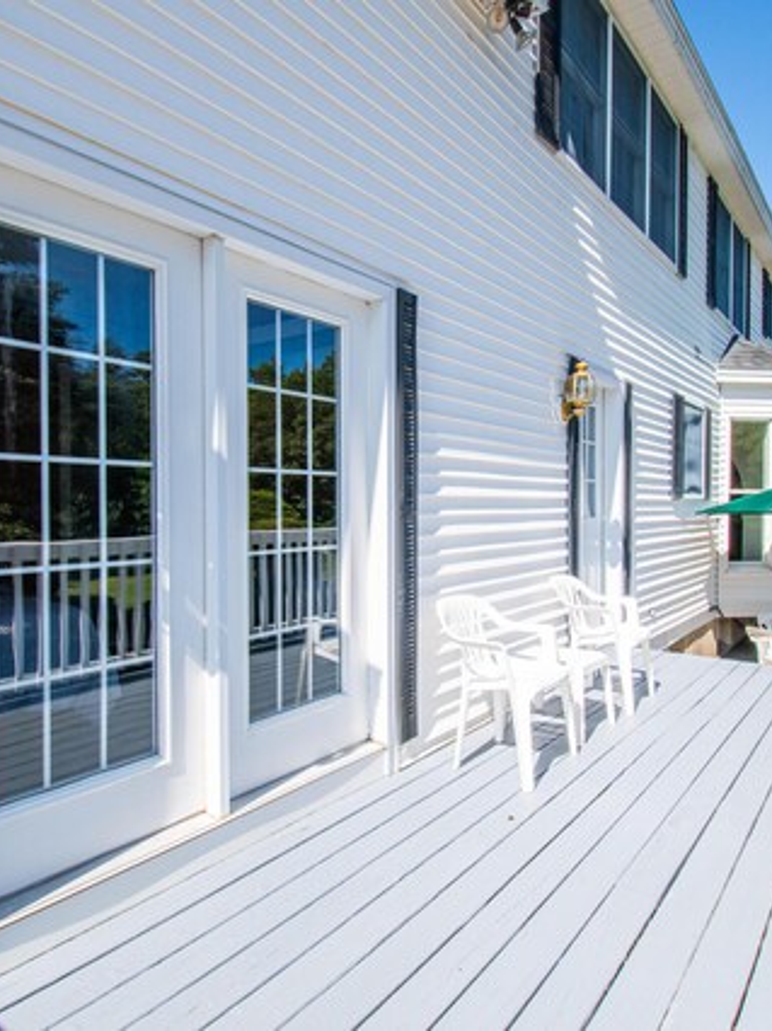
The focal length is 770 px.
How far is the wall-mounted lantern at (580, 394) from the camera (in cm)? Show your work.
Opposite edges: (578, 358), (568, 422)
Real size ≈ 42.5 cm
Size in the image = sqrt((578 - 568)^2 + (422 - 358)^2) = 65 px
Distance from the camera = focal length * real size / size in the image = 770 * 42.5 / 65 = 503.5 cm
